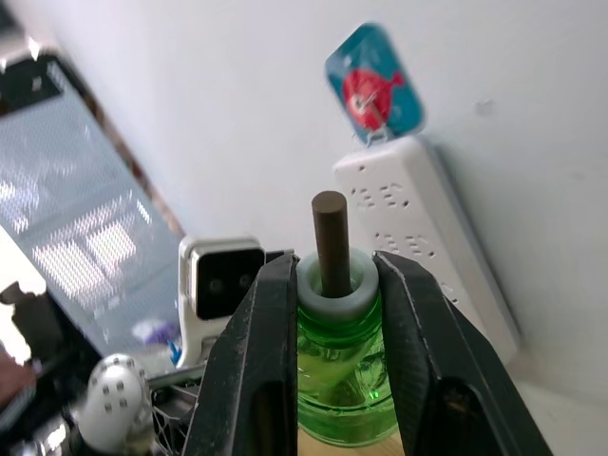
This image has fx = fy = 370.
Operator: How far does the camera sit from the wick @ <331, 242>?
Robot: 82 mm
Operator: Compare pixel <465, 104> with pixel <421, 252>: which one is closer to the camera?
Robot: Pixel <465, 104>
Operator: Find out if pixel <571, 299> is farther than 90 mm from the camera
(yes/no)
Robot: Yes
Operator: What's the camera's distance to pixel <293, 311>?
Robot: 73 mm
